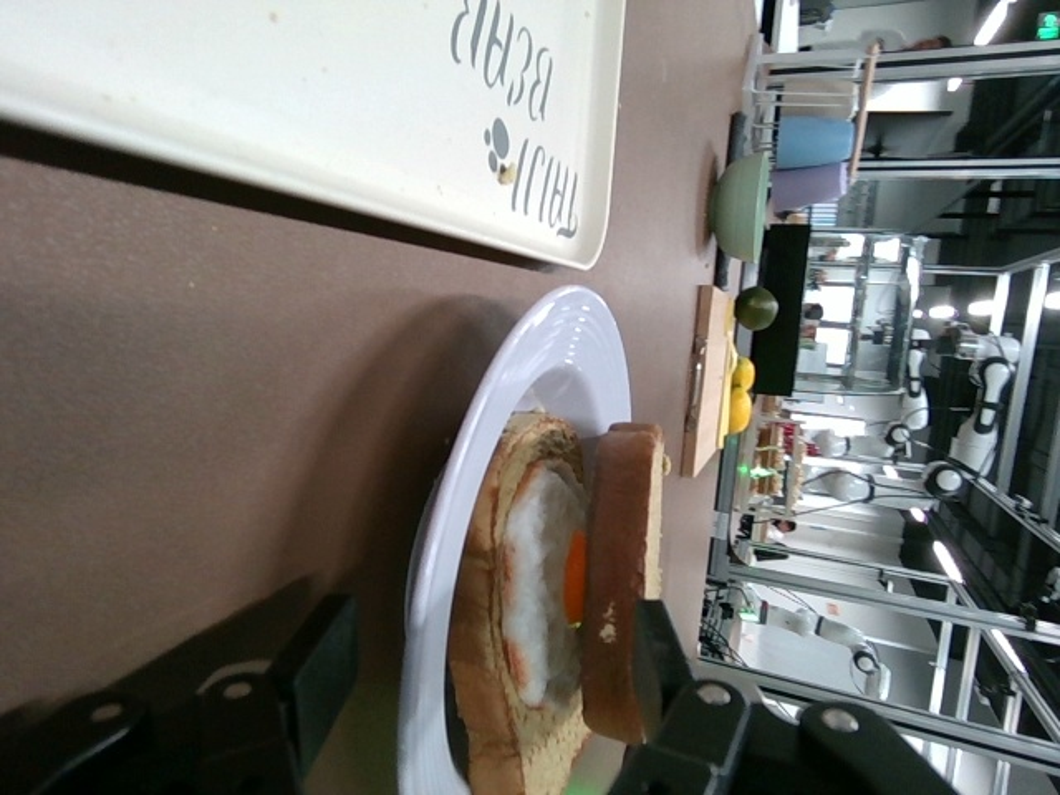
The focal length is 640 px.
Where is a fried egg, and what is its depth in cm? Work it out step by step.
Position in the image: (540, 563)
Edge pixels: (537, 707), (548, 460)
Apparent size = sqrt((548 - 537)**2 + (707 - 460)**2) = 247 px
True size ~ 8.5 cm
Depth = focal length * true size / apparent size = 640 * 8.5 / 247 = 22.0 cm
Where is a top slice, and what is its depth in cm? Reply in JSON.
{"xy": [625, 563], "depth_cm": 19.4}
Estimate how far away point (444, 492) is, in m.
0.155
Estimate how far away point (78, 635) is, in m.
0.110
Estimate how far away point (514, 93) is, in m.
0.238
